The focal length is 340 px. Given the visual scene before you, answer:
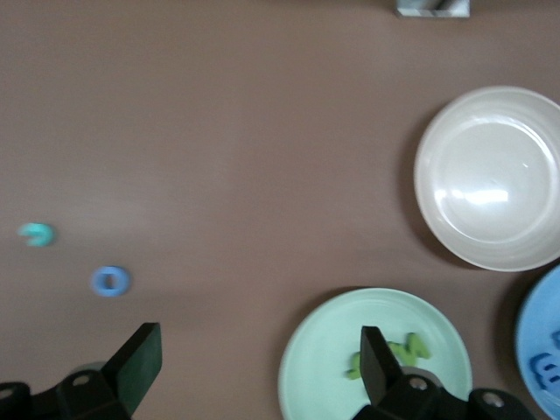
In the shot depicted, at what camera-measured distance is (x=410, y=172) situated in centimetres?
37.4

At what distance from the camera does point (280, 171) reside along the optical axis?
1.201 ft

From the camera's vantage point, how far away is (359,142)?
1.218 ft

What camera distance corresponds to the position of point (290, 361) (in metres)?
0.349

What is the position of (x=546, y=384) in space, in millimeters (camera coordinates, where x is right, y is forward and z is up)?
(281, 359, -182)

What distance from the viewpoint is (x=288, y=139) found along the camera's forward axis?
1.206 feet

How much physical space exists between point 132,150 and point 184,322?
0.190 m

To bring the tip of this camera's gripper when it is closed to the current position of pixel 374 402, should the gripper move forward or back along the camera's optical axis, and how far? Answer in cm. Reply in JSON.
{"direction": "back", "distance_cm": 5.1}

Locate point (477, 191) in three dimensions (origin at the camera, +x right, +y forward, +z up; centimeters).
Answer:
(21.6, 37.4, 2.5)

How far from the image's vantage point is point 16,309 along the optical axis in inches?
13.74

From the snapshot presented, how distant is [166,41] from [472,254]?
402 millimetres

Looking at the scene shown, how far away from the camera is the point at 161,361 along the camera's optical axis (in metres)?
0.153

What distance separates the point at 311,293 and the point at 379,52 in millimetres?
277

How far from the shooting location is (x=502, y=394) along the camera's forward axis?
3.80 inches

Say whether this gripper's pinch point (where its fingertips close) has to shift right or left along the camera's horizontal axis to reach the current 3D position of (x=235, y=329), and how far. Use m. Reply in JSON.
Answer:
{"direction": "left", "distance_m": 0.039}

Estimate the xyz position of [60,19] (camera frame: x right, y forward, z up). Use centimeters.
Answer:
(-23.9, 36.2, 20.9)

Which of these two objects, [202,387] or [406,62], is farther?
[406,62]

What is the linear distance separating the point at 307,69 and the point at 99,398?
14.07 inches

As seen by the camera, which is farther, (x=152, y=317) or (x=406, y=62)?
(x=406, y=62)

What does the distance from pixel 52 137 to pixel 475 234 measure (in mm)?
470

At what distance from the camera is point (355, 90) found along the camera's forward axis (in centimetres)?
37.4

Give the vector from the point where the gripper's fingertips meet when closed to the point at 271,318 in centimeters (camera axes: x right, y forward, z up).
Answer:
(-0.1, 19.6, -5.0)

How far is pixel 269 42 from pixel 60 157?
256 millimetres

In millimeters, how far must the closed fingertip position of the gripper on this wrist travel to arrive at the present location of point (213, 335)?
214
